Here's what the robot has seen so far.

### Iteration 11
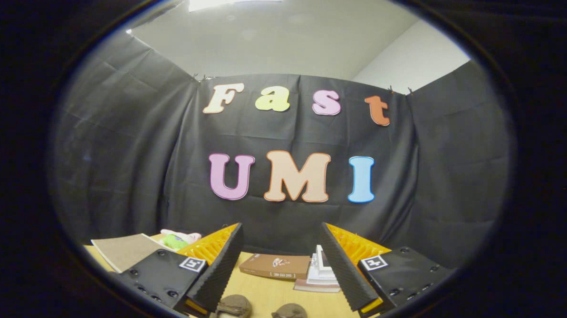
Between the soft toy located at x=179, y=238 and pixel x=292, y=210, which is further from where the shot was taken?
pixel x=292, y=210

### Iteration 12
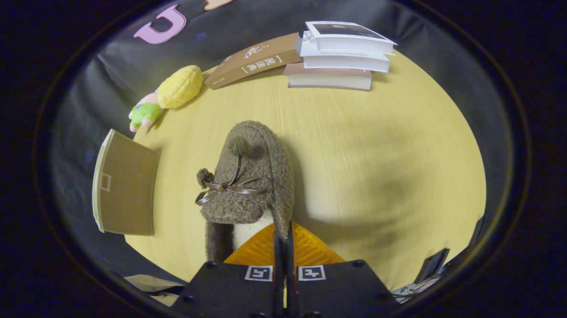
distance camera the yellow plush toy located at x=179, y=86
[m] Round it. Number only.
0.31
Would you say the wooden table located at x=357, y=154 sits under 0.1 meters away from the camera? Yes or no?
No.
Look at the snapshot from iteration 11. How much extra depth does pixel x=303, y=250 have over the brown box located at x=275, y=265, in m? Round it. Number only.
0.26
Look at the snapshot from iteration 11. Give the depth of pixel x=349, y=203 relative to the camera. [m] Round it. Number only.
0.74

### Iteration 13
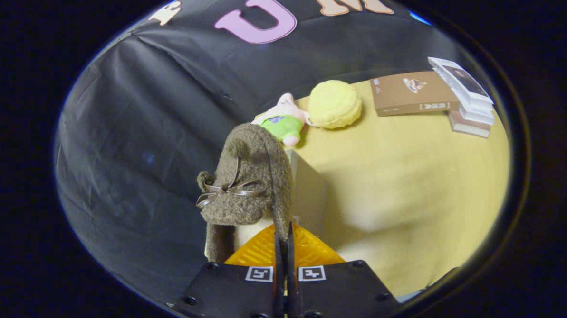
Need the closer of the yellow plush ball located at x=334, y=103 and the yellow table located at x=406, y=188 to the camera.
yellow table

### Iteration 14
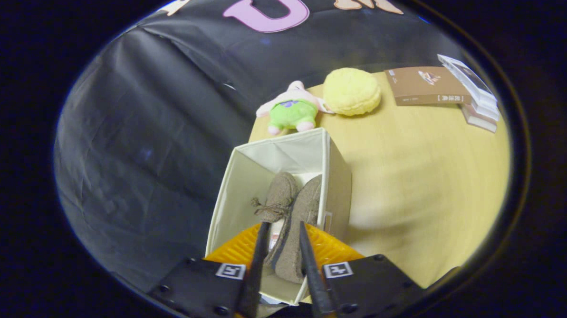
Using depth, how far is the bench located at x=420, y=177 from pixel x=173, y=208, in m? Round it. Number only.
0.83
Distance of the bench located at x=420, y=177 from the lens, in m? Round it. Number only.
0.23
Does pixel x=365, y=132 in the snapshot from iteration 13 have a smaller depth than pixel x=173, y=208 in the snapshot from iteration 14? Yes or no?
Yes.
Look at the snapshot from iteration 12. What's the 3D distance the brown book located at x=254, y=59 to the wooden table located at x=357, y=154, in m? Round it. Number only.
0.30
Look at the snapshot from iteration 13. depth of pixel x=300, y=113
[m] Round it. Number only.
0.48
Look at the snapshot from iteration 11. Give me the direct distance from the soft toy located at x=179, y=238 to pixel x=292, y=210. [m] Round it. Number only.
0.60
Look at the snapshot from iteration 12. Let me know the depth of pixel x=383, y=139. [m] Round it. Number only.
0.20
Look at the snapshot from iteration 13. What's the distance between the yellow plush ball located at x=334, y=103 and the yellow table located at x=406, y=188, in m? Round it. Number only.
0.29
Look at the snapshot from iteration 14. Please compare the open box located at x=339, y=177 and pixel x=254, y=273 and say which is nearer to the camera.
pixel x=254, y=273
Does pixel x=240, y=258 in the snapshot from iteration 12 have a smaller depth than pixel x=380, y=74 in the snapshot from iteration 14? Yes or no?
Yes.
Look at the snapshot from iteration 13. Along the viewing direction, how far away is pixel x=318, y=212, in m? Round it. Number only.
0.31
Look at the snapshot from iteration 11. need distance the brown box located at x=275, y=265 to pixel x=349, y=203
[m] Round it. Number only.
0.51
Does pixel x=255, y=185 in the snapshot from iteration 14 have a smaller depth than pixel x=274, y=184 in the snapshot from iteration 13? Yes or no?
No.
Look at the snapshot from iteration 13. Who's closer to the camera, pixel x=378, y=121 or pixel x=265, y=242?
pixel x=265, y=242
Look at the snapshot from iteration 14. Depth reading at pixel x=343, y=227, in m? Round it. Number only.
0.24
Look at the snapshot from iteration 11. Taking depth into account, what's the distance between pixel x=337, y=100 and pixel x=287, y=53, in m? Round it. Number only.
0.94
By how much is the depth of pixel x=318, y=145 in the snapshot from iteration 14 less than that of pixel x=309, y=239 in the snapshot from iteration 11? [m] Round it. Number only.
0.50
